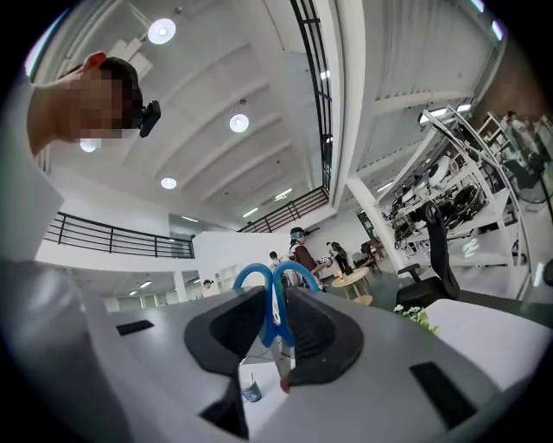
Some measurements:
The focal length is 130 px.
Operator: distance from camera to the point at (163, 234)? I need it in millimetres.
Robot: Estimated at 4037 millimetres.
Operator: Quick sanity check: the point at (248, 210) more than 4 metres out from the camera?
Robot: yes
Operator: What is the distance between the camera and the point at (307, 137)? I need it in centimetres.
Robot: Maybe 456.4 centimetres.
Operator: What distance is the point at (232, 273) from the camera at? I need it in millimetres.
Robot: Around 3770 millimetres.
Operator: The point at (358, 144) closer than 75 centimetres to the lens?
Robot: no
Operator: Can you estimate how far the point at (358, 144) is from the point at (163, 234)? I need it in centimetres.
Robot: My estimate is 625.8 centimetres.
